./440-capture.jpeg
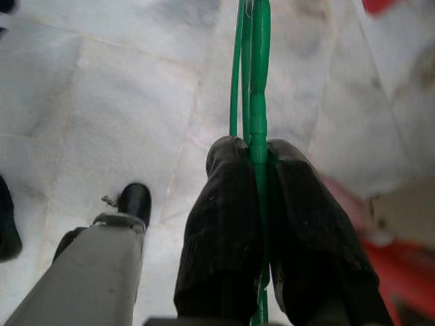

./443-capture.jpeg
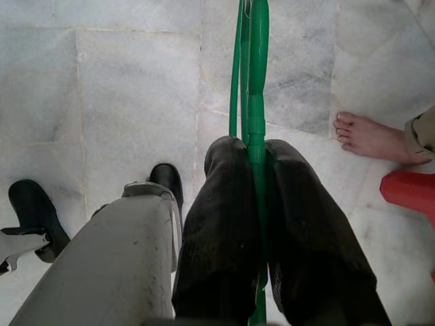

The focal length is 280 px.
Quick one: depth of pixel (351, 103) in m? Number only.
0.661
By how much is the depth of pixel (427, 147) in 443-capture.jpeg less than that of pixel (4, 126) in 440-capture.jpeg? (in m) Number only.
0.080
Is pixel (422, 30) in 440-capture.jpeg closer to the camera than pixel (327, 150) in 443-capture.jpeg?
no
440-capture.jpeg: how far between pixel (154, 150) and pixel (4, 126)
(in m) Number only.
0.304
